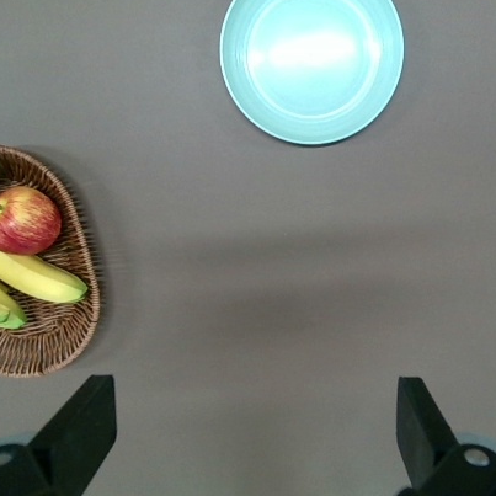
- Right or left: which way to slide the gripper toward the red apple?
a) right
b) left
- b
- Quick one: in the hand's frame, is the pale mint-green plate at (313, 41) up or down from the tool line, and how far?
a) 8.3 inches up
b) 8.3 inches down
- a
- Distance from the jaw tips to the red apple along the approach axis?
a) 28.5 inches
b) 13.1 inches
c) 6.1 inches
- b
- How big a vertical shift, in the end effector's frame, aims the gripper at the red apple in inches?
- 0.6 inches up
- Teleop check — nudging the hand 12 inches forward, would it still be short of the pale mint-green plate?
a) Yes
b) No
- a
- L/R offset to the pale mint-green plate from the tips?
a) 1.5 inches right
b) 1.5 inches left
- a
